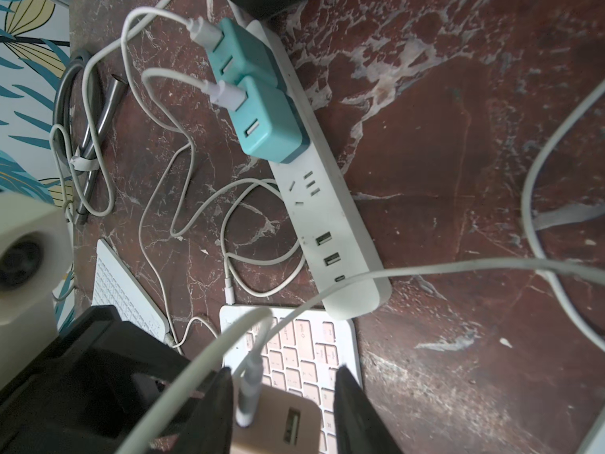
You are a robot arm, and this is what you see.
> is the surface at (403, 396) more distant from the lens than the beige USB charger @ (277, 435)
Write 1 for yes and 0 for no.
1
